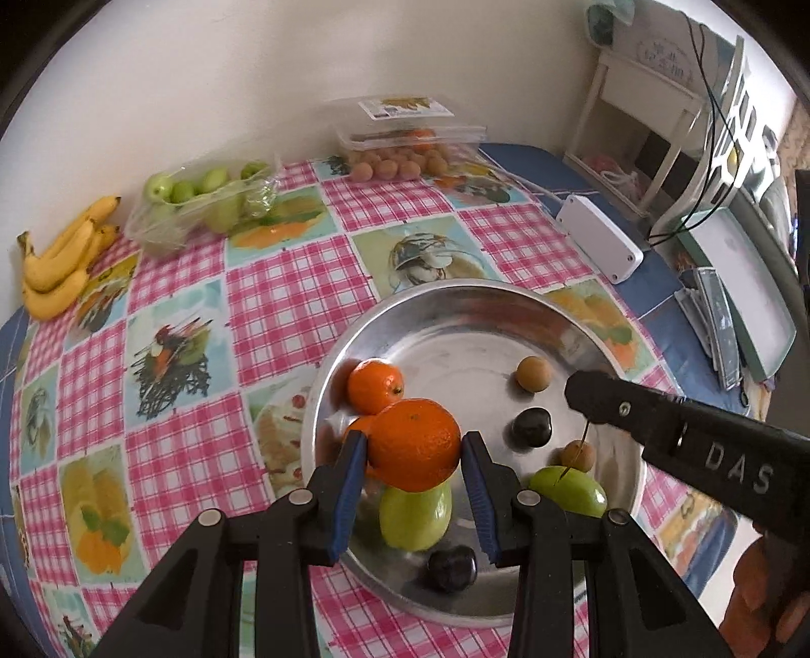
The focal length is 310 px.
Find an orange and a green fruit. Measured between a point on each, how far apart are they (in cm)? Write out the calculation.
Orange: at (414, 442), depth ≈ 11.3 cm
Green fruit: at (414, 522), depth ≈ 14.6 cm
Gap across the image ≈ 5.4 cm
Depth gap = 14.6 - 11.3 = 3.3 cm
Straight-line distance = √(gap across the image² + depth gap²) = √(5.4² + 3.3²) = 6.3 cm
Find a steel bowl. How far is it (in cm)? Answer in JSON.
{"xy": [456, 339], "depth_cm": 24.0}
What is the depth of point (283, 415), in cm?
20.0
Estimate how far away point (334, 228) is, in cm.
28.7
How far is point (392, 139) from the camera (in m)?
0.274
